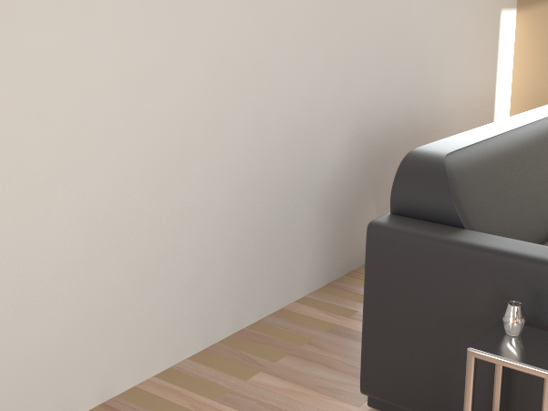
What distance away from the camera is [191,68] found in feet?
9.29

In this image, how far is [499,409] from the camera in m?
2.36

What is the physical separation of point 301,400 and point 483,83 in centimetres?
289

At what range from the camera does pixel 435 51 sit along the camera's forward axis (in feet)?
14.4

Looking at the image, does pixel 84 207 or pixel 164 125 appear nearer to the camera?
pixel 84 207

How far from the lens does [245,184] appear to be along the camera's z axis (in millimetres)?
3212

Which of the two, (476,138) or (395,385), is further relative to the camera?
(476,138)

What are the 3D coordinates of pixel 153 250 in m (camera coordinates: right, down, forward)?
(-0.41, 0.15, 2.86)

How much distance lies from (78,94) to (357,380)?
1403mm

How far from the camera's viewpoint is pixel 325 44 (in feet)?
11.4

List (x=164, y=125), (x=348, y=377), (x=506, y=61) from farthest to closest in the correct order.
(x=506, y=61) > (x=348, y=377) > (x=164, y=125)

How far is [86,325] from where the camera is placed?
106 inches

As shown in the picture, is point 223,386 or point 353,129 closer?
point 223,386

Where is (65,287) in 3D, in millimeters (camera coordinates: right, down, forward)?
(-641, 246, 2580)

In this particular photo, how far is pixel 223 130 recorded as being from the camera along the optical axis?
3.04 m

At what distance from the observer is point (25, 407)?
2.55m

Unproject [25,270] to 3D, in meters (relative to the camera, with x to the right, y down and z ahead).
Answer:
(-0.72, 0.18, 2.45)

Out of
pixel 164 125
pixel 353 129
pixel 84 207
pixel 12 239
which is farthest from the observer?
pixel 353 129

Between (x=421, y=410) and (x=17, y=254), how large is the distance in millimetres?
1319

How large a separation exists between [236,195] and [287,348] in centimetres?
62

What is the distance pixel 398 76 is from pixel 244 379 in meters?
1.84

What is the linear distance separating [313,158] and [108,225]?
46.3 inches

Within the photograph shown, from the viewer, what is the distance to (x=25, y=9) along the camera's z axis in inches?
88.7
